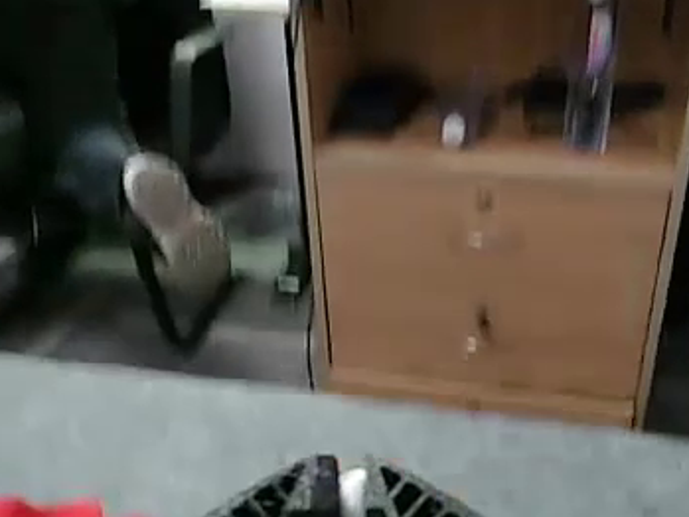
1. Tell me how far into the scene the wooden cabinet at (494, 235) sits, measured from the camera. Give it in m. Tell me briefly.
About 1.32 m.
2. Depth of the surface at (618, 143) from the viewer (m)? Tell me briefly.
Roughly 1.29 m.
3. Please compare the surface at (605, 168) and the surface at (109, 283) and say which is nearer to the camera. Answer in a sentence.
It's the surface at (605, 168).
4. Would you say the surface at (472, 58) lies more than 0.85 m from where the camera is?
yes
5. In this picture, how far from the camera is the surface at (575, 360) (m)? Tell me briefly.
1.40 m or so.
